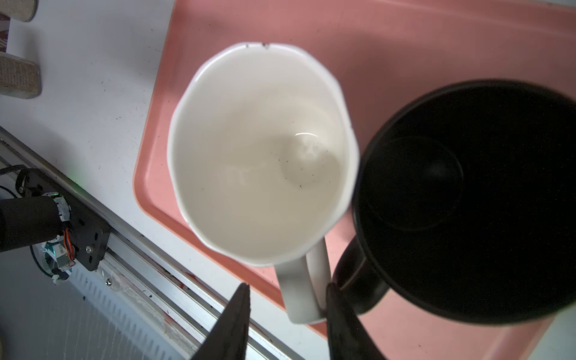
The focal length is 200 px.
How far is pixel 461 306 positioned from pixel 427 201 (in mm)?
96

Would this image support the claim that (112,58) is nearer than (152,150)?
No

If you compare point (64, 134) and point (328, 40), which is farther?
point (64, 134)

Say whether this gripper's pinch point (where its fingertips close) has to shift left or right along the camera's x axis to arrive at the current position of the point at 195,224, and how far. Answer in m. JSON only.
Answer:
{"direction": "left", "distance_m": 0.041}

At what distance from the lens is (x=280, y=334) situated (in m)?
0.207

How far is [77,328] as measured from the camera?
1.038ft

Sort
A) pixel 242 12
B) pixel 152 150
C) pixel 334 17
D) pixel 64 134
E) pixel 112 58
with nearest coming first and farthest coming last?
pixel 334 17
pixel 242 12
pixel 152 150
pixel 112 58
pixel 64 134

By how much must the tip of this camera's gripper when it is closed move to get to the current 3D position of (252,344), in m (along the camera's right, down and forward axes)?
(-0.038, 0.117, 0.123)

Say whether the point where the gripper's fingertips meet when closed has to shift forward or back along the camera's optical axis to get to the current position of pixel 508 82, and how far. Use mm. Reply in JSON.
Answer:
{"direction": "back", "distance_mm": 27}

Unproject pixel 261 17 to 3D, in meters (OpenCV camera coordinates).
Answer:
(-0.024, -0.145, 0.195)

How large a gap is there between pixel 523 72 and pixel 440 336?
0.190 m

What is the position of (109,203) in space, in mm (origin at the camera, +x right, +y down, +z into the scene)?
(-248, 34, 284)

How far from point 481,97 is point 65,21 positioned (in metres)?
0.492

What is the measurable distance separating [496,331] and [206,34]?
353 millimetres

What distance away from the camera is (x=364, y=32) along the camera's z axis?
6.58 inches

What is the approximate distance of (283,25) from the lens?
0.189 m

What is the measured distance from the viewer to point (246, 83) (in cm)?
9.5

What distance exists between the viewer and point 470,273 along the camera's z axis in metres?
0.093

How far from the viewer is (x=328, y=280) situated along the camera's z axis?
0.099 metres

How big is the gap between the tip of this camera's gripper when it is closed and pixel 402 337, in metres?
0.143

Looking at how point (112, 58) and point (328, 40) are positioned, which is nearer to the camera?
point (328, 40)

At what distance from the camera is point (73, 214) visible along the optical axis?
29.4cm

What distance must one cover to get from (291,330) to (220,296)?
0.087 metres

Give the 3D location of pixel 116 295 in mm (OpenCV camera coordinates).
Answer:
(-240, 155, 285)

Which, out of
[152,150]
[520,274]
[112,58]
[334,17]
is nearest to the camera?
[520,274]

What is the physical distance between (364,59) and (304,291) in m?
0.170

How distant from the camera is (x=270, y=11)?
19.2 centimetres
